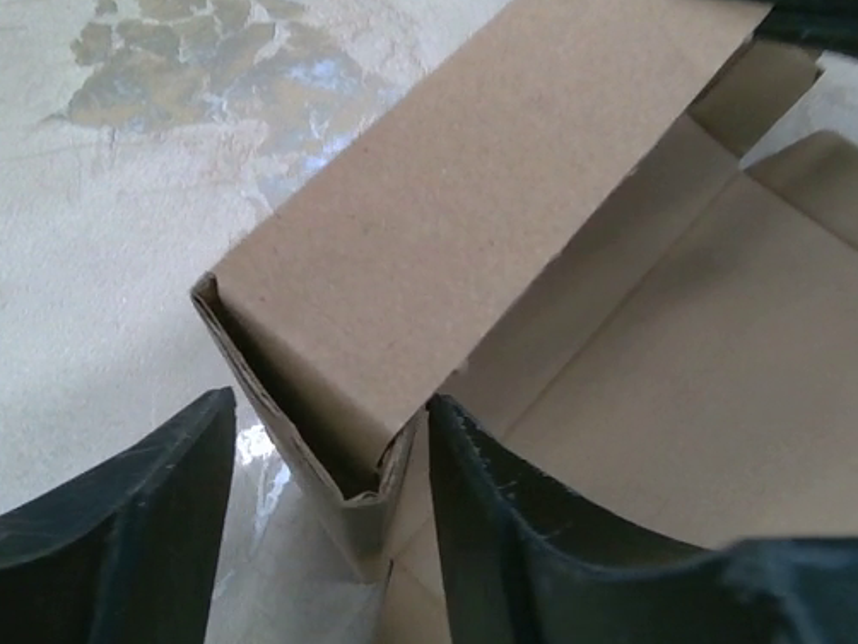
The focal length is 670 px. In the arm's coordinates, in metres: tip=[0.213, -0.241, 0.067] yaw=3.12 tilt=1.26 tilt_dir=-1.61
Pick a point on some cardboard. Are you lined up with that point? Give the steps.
Cardboard: at (727, 410)
Going straight down, the gripper lands at: (327, 456)
Offset right in the image: about 0.128 m
Offset up in the image: about 0.016 m
Image right, in the arm's axes = (cos(yaw), sin(yaw)) = (cos(3.12), sin(3.12)) = (-1.000, 0.022)
Image up, in the arm's axes = (-sin(yaw), cos(yaw)) = (-0.022, -1.000)
Move = offset right * image right + offset up * image up = 0.128 * (-1.000, 0.022) + 0.016 * (-0.022, -1.000) = (-0.128, -0.013) m
New position = tip + move = (0.213, -0.241) + (-0.128, -0.013) = (0.085, -0.254) m
Length of the move = sqrt((-0.128)^2 + (-0.013)^2) = 0.129 m
Lined up (within 0.02 m)? 0.129 >= 0.02, so no
